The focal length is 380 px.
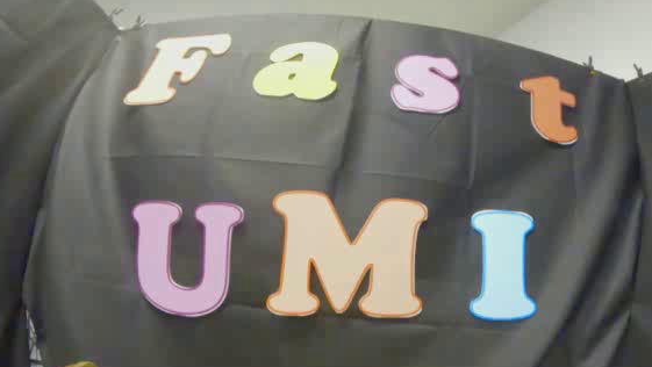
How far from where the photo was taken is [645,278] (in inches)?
26.56

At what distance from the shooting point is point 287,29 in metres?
1.14

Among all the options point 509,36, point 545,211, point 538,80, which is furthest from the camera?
point 509,36

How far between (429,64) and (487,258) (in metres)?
0.65

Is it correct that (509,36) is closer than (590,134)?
No

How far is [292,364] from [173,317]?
1.012ft

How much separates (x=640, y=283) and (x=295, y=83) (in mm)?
1097

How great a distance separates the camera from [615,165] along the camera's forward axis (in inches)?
32.59

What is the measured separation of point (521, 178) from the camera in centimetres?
86.5

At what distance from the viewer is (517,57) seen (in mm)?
1030

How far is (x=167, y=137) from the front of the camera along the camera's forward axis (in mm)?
990

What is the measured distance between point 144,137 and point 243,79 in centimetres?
32.6

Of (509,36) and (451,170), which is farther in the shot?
(509,36)

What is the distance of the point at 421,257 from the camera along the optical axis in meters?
0.80

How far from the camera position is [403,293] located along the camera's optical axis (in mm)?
766

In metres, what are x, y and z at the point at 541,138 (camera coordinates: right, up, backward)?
(0.555, 0.168, -0.907)

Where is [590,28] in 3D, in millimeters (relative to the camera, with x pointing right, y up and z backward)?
(1045, 888, -1251)

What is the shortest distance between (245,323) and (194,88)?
2.488 ft

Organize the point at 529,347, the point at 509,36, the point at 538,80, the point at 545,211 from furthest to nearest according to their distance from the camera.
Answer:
the point at 509,36 > the point at 538,80 > the point at 545,211 > the point at 529,347

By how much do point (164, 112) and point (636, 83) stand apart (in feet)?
4.64

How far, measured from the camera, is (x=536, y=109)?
0.95 m

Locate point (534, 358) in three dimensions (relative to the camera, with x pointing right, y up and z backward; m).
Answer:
(0.443, -0.417, -0.645)

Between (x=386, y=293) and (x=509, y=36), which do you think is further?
(x=509, y=36)
